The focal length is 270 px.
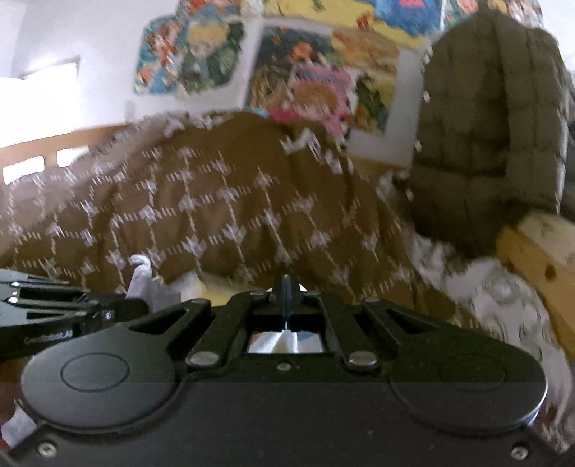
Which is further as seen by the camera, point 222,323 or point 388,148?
point 388,148

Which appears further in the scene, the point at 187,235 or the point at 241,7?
the point at 241,7

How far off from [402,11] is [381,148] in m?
0.60

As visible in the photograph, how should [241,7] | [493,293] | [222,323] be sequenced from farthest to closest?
1. [241,7]
2. [493,293]
3. [222,323]

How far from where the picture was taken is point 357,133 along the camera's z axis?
88.1cm

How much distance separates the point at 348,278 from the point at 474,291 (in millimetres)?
233

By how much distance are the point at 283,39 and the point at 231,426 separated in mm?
1023

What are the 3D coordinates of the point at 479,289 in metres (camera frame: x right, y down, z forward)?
(0.329, 0.111, 0.370)

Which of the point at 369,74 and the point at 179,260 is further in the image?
the point at 369,74

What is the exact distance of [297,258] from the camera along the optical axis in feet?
1.36

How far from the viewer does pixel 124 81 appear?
32.17 inches

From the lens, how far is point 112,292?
318 mm

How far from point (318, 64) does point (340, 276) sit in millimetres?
761

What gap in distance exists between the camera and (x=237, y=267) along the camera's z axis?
1.278 ft

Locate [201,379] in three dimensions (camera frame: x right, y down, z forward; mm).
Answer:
(-20, 36, 52)

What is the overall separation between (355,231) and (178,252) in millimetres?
291

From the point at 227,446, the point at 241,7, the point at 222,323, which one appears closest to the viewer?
the point at 227,446

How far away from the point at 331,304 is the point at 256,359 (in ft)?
0.12

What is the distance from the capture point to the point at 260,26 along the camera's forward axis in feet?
2.54

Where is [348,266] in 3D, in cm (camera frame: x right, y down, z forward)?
(9.1, 6.4, 41.0)

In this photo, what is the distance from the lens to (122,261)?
1.137ft

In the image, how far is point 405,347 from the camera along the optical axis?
60 mm

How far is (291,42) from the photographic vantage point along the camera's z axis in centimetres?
79.4
